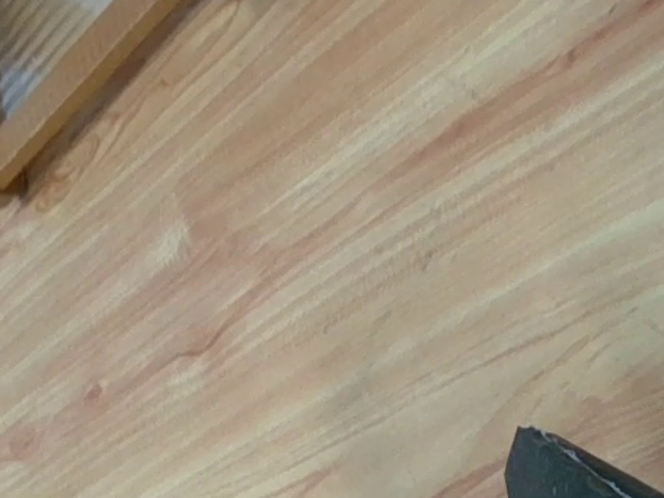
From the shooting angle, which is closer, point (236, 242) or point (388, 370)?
point (388, 370)

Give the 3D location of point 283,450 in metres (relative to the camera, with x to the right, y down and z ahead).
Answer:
(-0.016, 0.063, 0.287)

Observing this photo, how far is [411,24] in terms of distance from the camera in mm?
296

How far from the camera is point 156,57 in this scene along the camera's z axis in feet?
1.224

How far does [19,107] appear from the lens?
0.388 m

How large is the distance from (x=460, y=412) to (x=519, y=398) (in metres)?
0.017

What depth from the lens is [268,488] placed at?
0.942 feet

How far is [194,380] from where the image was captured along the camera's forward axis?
12.55 inches

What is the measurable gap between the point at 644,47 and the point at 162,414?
19.1 centimetres

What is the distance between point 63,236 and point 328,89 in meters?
0.143

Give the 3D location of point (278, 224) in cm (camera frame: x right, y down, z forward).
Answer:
(-1.8, -0.7, 31.1)

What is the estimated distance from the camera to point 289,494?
0.282 m

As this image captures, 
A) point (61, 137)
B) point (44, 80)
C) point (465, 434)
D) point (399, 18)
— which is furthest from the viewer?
point (61, 137)

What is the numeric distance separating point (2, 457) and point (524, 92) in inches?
10.21

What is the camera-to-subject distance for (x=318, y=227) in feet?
0.985

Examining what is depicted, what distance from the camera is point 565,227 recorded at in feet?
0.813

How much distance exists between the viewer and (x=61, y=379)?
36.7cm

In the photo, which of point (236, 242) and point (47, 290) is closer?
point (236, 242)

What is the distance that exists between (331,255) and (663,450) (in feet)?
0.379

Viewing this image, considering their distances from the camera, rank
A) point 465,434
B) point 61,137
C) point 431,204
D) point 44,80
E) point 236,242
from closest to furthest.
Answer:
point 465,434, point 431,204, point 236,242, point 44,80, point 61,137

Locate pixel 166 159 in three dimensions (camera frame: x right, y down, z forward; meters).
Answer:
(-0.063, -0.033, 0.355)

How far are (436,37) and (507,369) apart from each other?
10.3 centimetres

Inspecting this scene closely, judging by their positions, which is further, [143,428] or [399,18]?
[143,428]
